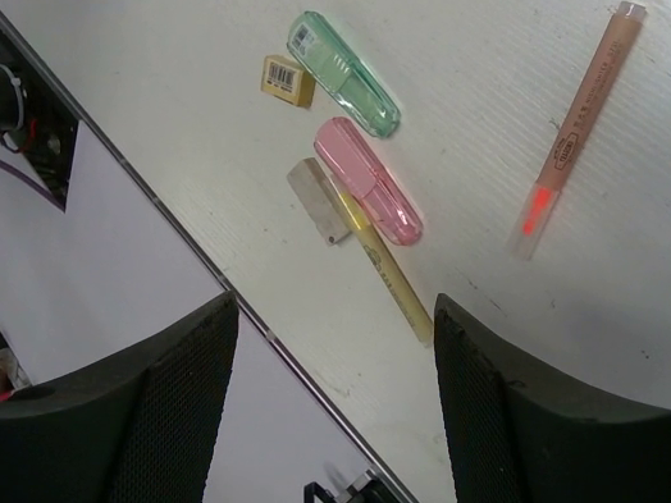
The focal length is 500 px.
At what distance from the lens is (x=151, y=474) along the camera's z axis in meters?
0.089

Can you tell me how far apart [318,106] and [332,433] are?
237mm

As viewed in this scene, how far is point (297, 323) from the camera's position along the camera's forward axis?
1.223ft

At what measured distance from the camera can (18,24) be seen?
512 millimetres

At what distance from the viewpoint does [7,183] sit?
2.073ft

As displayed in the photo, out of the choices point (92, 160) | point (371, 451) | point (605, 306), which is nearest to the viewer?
point (605, 306)

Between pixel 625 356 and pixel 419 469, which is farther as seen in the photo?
pixel 419 469

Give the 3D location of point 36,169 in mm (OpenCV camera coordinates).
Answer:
(-328, -90, 560)

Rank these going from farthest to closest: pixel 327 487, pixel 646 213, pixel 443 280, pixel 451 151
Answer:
1. pixel 327 487
2. pixel 443 280
3. pixel 451 151
4. pixel 646 213

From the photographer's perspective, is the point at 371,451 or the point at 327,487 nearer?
the point at 371,451

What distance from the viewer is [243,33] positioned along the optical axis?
1.076ft

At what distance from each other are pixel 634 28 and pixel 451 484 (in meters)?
0.278

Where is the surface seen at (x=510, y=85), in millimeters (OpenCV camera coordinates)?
(83, -79, 233)

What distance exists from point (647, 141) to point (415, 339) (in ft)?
0.550

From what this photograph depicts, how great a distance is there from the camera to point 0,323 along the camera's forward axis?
0.809m

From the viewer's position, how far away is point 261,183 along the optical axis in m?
0.356

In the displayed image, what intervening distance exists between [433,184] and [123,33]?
0.974 ft

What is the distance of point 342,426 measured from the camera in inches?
14.68

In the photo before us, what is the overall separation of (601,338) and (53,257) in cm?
59.5

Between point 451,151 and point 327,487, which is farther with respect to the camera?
point 327,487

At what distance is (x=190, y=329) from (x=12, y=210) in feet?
2.148

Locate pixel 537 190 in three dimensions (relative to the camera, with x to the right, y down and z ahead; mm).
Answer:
(95, -29, 232)

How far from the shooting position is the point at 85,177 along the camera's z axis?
50.5cm
